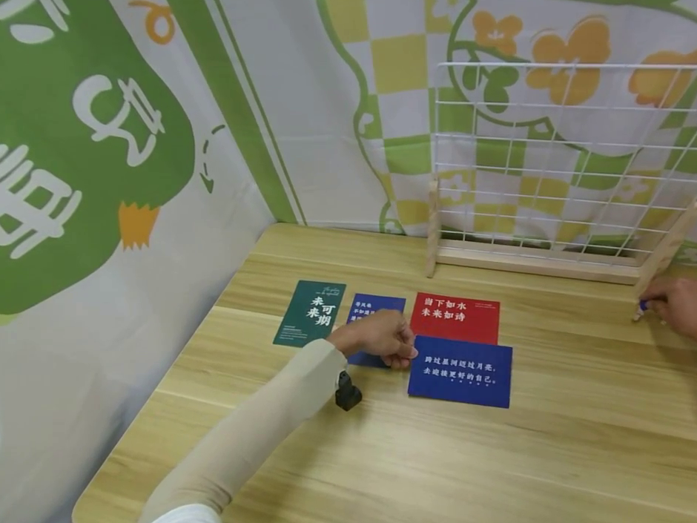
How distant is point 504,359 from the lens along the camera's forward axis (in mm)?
502

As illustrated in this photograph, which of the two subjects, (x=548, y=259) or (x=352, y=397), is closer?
(x=352, y=397)

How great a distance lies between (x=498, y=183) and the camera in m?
0.571

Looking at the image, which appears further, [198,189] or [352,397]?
[198,189]

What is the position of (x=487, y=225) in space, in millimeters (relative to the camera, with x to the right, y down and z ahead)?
(261, -76, 654)

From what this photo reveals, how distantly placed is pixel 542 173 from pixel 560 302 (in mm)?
250

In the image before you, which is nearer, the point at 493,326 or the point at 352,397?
the point at 352,397

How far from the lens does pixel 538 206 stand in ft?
1.842

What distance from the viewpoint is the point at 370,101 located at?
1.701ft

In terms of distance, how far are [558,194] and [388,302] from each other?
0.341 metres

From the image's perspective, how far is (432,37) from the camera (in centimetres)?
45.5

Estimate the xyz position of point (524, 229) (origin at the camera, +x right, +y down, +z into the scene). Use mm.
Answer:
(316, -64, 619)

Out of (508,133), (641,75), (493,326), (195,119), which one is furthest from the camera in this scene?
(195,119)

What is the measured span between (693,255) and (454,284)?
404mm

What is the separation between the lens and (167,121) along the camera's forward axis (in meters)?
0.586

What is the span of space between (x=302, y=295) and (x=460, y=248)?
30.6 centimetres

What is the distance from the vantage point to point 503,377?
1.624 ft

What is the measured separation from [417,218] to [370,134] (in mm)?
205

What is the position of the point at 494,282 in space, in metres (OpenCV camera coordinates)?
(0.259, 0.042, 0.618)

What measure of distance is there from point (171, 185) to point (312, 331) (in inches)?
13.14

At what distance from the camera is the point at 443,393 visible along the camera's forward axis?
1.651 feet

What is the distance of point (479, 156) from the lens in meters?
0.549

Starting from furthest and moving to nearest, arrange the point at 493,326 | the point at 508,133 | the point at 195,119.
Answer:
the point at 195,119
the point at 493,326
the point at 508,133
